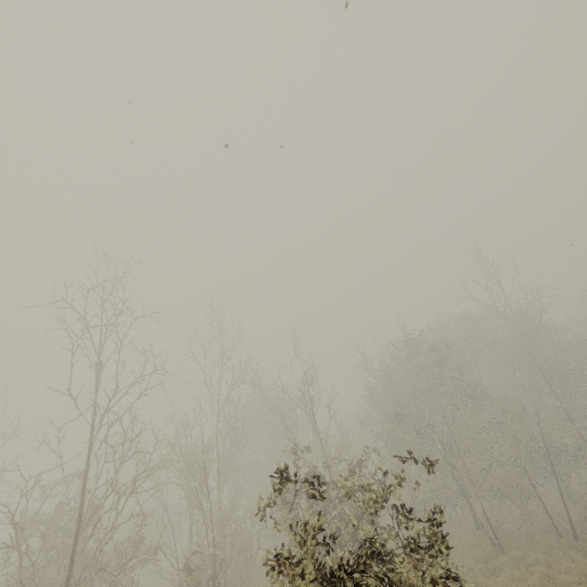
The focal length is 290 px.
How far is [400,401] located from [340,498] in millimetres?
9935

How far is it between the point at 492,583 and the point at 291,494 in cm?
840

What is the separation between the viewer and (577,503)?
66.7 ft

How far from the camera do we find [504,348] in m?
24.8

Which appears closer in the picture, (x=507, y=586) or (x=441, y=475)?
(x=507, y=586)

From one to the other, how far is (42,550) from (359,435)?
82.0 ft

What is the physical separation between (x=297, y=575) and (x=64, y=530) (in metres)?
17.1

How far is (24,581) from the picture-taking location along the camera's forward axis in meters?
12.5

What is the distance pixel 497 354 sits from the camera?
2441 centimetres

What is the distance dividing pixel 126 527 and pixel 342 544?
32.4m

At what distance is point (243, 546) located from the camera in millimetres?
14891

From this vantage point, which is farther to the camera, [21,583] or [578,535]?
[578,535]

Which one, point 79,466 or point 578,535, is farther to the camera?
point 79,466

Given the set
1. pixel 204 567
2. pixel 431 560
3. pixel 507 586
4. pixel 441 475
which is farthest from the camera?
pixel 441 475

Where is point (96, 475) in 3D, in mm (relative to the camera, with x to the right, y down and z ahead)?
(-6258, 5791, 9336)

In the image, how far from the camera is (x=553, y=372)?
16656 mm

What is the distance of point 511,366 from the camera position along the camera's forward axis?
2345cm

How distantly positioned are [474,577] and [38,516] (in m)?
18.6

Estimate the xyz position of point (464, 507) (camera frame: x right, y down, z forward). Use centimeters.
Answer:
(1255, 1571, 2153)

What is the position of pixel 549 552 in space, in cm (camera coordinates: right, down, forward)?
(1081, 1092, 1238)

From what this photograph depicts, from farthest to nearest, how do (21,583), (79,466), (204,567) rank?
1. (79,466)
2. (204,567)
3. (21,583)

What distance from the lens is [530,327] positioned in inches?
744

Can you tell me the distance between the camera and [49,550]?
13203mm
